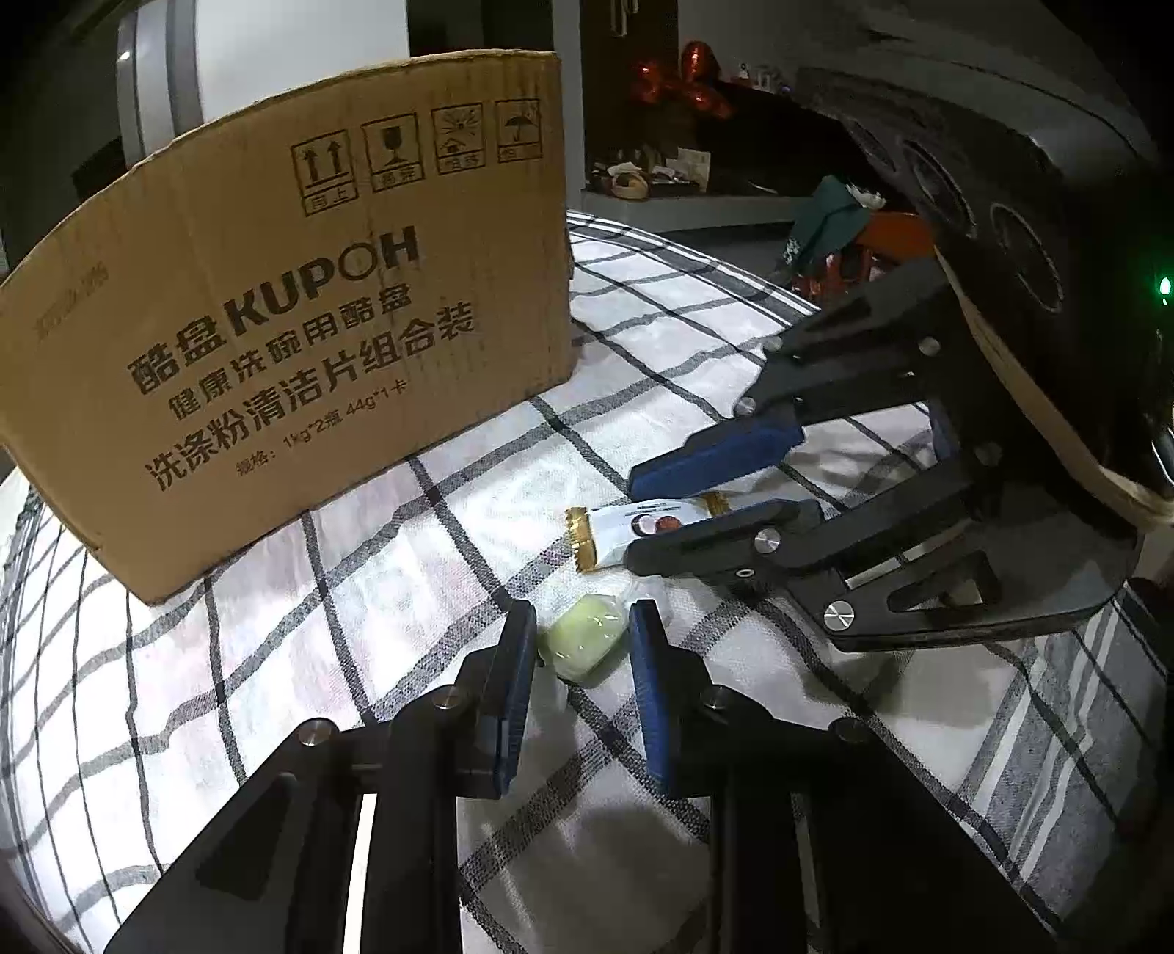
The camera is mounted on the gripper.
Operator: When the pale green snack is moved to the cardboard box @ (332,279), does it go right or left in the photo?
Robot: Left.
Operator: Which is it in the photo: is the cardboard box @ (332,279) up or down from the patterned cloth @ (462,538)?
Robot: Up.
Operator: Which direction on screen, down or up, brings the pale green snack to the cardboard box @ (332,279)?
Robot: Up.
